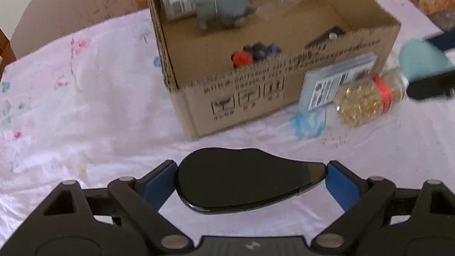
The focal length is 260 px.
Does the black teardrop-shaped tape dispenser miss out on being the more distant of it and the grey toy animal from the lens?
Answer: yes
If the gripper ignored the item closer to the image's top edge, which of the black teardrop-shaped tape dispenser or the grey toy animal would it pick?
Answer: the black teardrop-shaped tape dispenser
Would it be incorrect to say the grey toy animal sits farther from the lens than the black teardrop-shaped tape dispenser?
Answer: no
